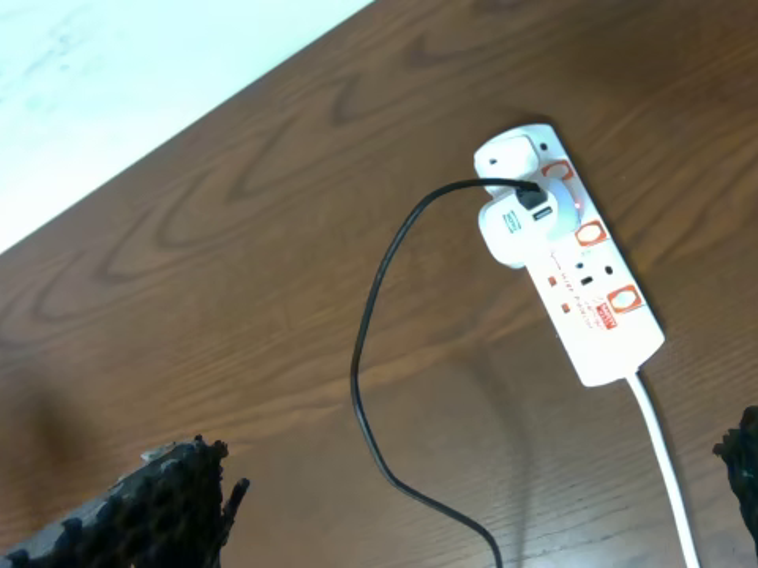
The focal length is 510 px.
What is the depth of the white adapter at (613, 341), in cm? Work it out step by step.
Real span ≈ 6.5 cm
Opposite edges: (573, 364), (655, 319)
Apparent span = √((655 - 573)² + (364 - 319)²) = 94 px
Distance from the camera = focal length × real span / apparent span = 510 × 6.5 / 94 = 35.3 cm
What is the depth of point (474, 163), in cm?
44.2
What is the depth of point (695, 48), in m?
0.395
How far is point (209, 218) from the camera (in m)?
0.533
